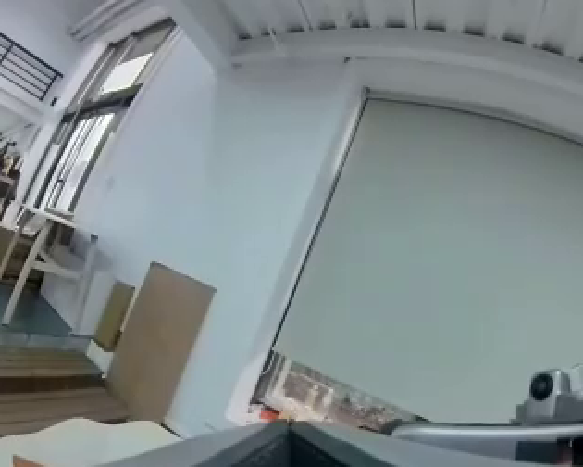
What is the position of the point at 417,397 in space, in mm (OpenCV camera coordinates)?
(638, 792, 1164)

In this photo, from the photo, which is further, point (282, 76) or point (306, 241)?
point (282, 76)

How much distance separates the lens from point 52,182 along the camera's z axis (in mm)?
3785

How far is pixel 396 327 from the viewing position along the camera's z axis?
1329 millimetres

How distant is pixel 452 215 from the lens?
4.670ft

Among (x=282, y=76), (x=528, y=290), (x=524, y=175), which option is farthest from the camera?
(x=282, y=76)

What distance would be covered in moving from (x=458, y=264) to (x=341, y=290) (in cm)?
63.8

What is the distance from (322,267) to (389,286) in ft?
1.280

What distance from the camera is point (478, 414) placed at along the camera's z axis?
1023mm

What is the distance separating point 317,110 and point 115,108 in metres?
3.495

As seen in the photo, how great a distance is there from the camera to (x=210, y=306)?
1528 mm

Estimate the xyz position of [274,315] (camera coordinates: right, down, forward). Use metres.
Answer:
(-0.093, 0.455, 1.500)

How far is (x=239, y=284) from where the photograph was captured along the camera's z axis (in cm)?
151.1

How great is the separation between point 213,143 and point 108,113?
3.024 meters

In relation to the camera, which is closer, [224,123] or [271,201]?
[271,201]

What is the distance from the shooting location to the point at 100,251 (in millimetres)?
2125

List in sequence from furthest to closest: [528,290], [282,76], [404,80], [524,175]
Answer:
[282,76] > [404,80] > [524,175] > [528,290]

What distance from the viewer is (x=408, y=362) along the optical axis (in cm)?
124.5

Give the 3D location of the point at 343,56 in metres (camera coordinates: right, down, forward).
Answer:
(0.349, -1.226, 1.823)

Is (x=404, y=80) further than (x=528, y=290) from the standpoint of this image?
Yes

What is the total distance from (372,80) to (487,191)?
1.047 meters

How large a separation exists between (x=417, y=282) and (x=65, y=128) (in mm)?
6144

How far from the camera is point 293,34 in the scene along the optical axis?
1965 mm
